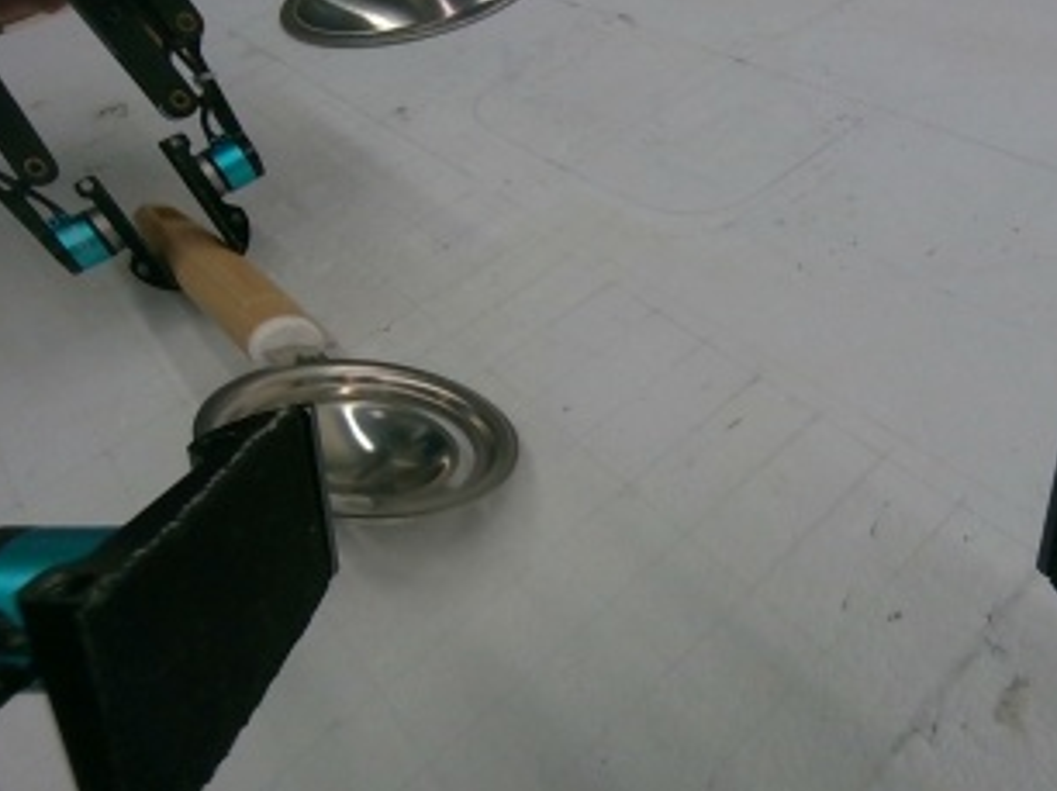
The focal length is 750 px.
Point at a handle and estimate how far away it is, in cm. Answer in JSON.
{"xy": [257, 312], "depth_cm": 20.6}
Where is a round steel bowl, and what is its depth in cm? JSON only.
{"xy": [419, 443], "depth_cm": 18.5}
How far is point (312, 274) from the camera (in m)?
0.254
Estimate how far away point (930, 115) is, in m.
0.269
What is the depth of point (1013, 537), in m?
0.161
